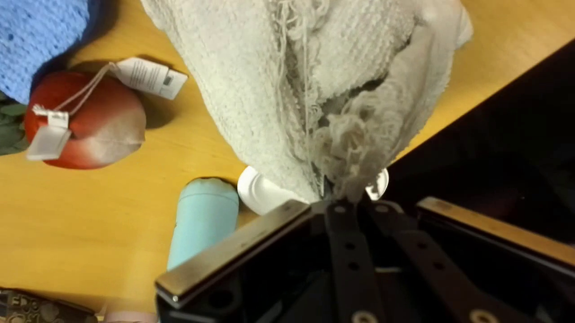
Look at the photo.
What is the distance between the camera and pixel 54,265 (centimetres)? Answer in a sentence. From the viewpoint of this photo, pixel 54,265 is 61.6 cm away.
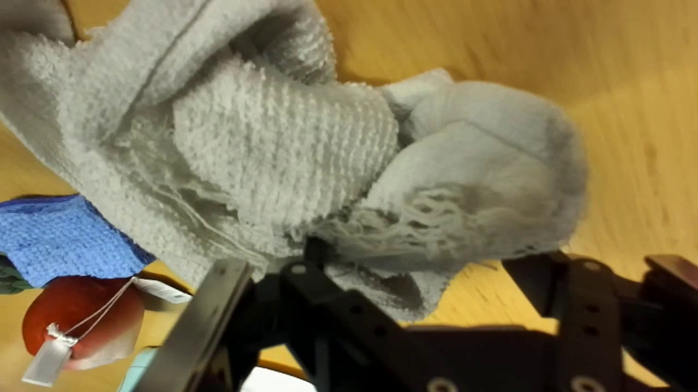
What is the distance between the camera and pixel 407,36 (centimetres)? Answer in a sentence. From the viewpoint of this photo, pixel 407,36 is 15.2 cm away.
